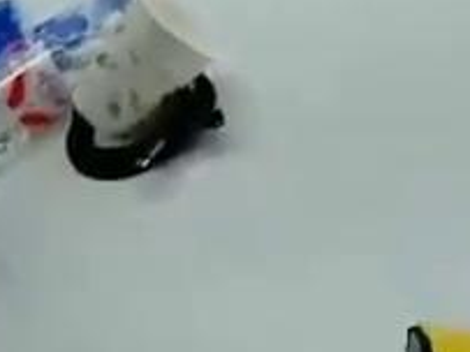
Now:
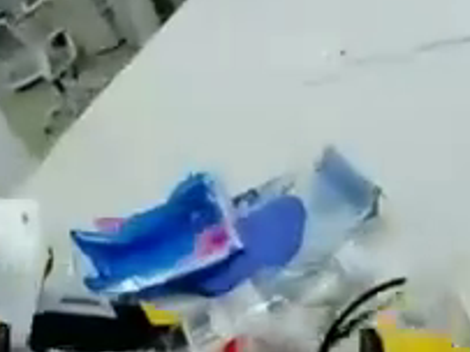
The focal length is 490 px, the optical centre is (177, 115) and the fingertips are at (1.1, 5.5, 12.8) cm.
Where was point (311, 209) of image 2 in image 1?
[90, 19]
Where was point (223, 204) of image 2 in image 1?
[25, 25]
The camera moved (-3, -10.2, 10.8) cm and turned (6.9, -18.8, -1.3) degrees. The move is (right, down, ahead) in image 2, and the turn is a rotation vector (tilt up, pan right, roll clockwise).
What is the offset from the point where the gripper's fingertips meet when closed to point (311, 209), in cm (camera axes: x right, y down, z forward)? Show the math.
Match in image 1: (90, 19)
Lens distortion: small
With the camera's turn undone = (90, 19) rotated by (-6.9, 18.8, 1.3) degrees = (254, 80)
Disparity in y = 80 - 209 = -129 px
Pixels from centre = 80 - 115 = -35 px
Depth = (focal length * move down - pixels from centre * move ahead) / disparity = (490 * (-10.2) - (-35) * 10.8) / (-129) = (-4998 - (-378)) / (-129) = -4620 / (-129) = 35.8 cm
Right of the camera ≈ 10.2 cm
Down from the camera ≈ 7.2 cm
Offset = (right, down, depth) - fingertips = (10.2, 7.2, 35.8) - (1.1, 5.5, 12.8) = (9.1, 1.7, 23.0) cm
Is that point where the fingertips would close? no
